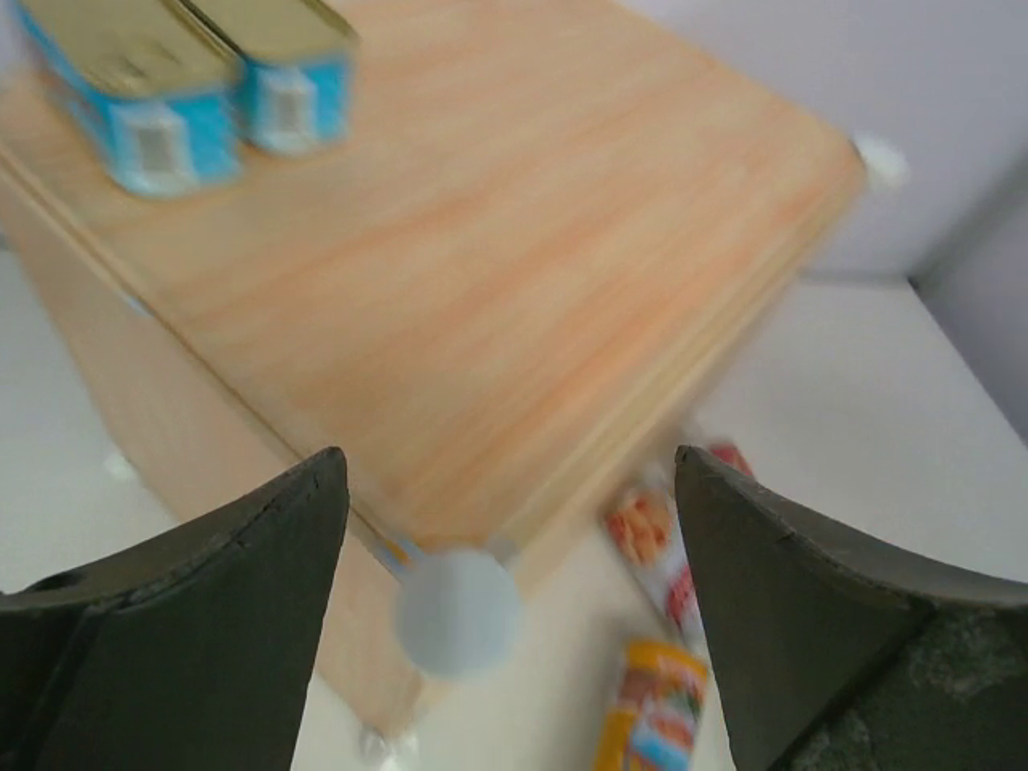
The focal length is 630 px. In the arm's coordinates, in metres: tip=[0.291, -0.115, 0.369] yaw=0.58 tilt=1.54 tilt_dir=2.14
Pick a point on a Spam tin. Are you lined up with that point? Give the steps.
Spam tin: pixel (140, 76)
Spot straight below the gripper: (476, 547)
Gap right in the image: about -0.132 m
Gap up in the image: about 0.145 m
Image right, in the arm's axes = (cos(yaw), sin(yaw)) = (cos(0.58), sin(0.58)) = (0.836, 0.548)
Image up, in the arm's axes = (-sin(yaw), cos(yaw)) = (-0.548, 0.836)
Move = gap right * image right + gap up * image up = -0.132 * (0.836, 0.548) + 0.145 * (-0.548, 0.836) = (-0.190, 0.049) m
New position = tip + move = (0.291, -0.115) + (-0.190, 0.049) = (0.101, -0.066) m
Length of the move = sqrt((-0.190)^2 + 0.049^2) = 0.196 m
Lined up (within 0.02 m)? 0.196 >= 0.02, so no
